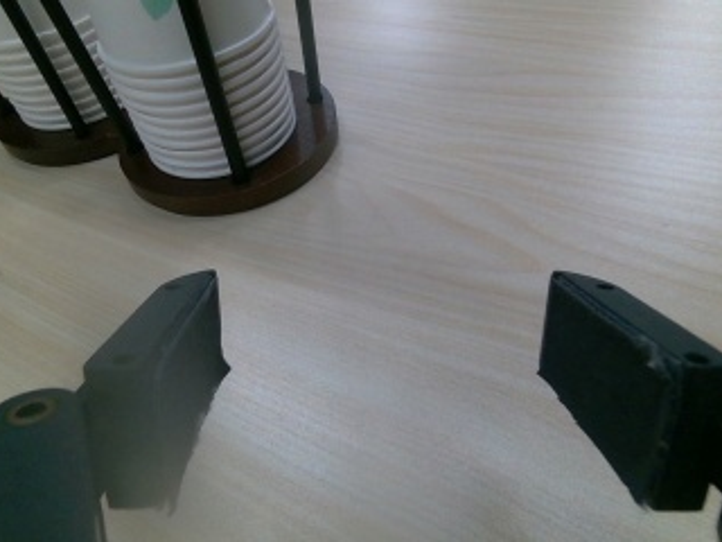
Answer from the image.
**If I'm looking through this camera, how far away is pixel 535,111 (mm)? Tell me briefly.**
The range from the camera to pixel 535,111 is 240 millimeters.

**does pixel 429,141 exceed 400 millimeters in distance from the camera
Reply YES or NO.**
NO.

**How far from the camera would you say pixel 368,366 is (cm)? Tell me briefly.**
Looking through the camera, pixel 368,366 is about 16.1 centimeters away.

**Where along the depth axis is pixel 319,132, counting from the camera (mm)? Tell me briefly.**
The distance between the lens and pixel 319,132 is 226 millimeters.

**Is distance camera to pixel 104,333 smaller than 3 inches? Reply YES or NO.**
NO.

